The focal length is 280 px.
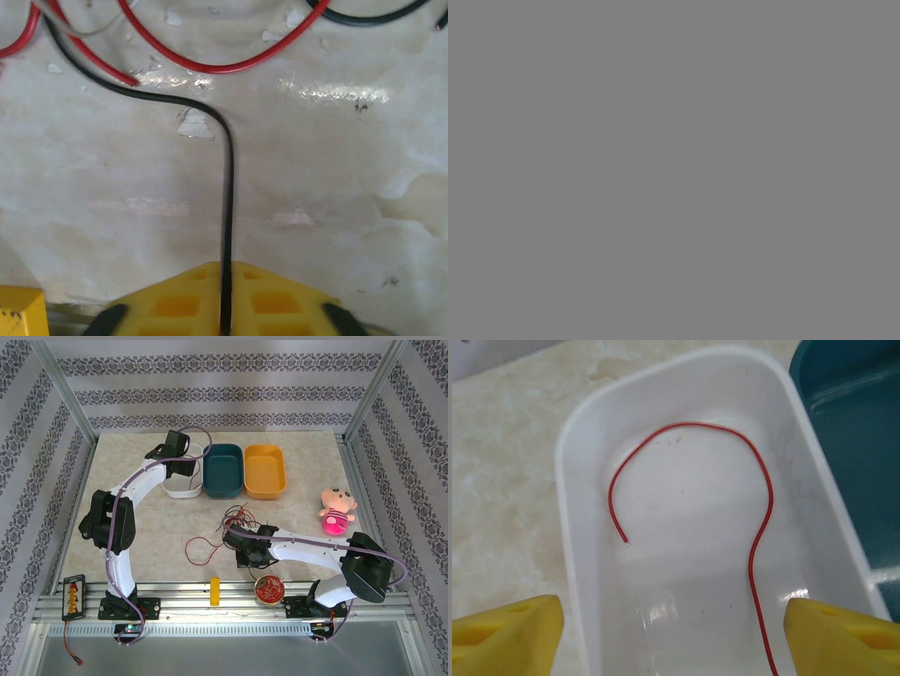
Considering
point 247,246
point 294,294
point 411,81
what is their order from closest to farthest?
1. point 294,294
2. point 411,81
3. point 247,246

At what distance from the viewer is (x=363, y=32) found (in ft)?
0.34

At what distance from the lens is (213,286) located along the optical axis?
0.237ft

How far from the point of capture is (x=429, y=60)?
0.346 feet

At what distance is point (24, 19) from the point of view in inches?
4.35

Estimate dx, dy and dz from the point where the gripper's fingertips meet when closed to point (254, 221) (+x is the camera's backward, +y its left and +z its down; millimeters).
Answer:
(-35, -13, -12)

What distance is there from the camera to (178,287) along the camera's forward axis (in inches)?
2.84

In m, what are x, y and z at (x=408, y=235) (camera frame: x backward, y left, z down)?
(-0.125, -0.085, 0.029)

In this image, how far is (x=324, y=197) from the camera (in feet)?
0.40

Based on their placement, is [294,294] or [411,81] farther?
[411,81]

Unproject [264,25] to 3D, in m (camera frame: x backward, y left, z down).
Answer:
(-0.106, -0.016, -0.056)

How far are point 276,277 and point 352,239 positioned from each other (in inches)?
2.63

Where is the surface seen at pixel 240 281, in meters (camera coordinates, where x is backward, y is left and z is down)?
(-0.075, -0.004, 0.030)

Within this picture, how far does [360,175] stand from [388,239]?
0.04 meters

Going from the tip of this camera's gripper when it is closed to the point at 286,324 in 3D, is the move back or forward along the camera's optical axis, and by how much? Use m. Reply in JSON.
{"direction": "back", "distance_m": 0.035}

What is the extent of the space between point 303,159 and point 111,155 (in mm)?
85

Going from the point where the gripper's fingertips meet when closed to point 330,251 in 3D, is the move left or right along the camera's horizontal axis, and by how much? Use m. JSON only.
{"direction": "right", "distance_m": 0.050}

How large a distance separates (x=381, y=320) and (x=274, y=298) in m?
0.10

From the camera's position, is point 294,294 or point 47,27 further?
point 47,27

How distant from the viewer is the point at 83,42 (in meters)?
0.11

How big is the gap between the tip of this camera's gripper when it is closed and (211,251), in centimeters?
4.1

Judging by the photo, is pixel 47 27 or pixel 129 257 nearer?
pixel 47 27

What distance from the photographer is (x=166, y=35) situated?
0.11 metres

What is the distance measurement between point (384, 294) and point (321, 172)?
73 mm

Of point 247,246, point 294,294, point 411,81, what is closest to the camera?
point 294,294

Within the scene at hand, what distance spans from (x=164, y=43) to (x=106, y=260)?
0.11 meters

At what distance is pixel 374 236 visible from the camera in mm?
127
